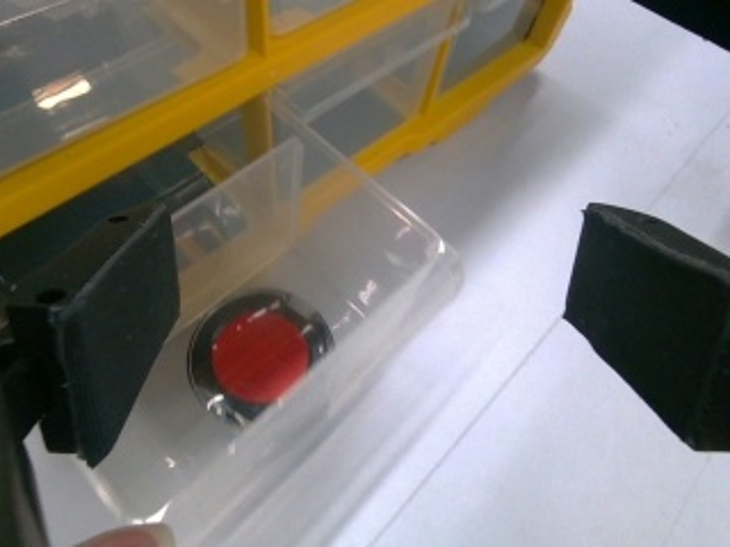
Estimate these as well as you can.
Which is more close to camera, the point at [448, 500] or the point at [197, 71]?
The point at [197, 71].

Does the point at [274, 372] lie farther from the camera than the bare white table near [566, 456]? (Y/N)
N

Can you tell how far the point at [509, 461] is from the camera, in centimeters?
Maybe 23.2 cm.

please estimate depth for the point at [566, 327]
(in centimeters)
Close to 27.3 cm.

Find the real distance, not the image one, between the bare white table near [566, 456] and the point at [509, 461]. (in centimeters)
It comes to 2.8 cm.

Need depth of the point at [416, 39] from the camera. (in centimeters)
21.9 cm or so.

